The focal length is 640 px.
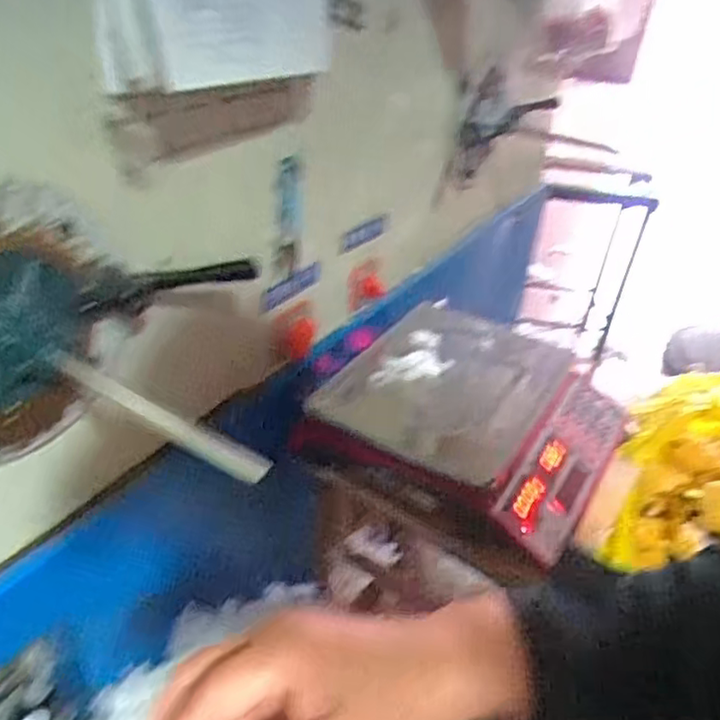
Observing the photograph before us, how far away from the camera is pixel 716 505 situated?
1085mm

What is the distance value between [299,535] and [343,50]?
55.8cm

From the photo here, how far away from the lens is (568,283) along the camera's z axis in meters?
1.990

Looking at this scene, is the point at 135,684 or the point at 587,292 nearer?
the point at 135,684

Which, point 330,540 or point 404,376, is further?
point 330,540

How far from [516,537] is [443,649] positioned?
0.389 metres

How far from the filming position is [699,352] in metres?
1.888

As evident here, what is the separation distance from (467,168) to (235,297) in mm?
500

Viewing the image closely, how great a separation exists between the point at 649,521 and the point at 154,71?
1.062 m

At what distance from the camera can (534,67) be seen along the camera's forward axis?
1.006 metres

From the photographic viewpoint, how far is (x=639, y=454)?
1080 millimetres

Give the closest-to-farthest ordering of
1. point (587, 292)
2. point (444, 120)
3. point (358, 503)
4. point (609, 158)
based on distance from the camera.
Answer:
point (358, 503) < point (444, 120) < point (609, 158) < point (587, 292)

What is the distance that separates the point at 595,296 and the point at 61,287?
68.32 inches

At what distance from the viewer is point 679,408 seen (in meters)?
1.148

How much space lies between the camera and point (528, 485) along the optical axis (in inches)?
26.39

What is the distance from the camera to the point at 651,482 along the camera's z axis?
3.781ft

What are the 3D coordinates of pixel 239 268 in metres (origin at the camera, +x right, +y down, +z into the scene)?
(-0.098, -0.074, 0.514)

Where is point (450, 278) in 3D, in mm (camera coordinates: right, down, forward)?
(165, -149, 1165)

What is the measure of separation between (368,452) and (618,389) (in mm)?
1433

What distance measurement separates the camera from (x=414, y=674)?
0.266 meters

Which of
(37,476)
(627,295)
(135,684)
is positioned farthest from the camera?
(627,295)

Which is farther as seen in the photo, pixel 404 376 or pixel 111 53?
pixel 404 376

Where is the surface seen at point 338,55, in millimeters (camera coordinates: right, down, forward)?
(-20, -274, 574)
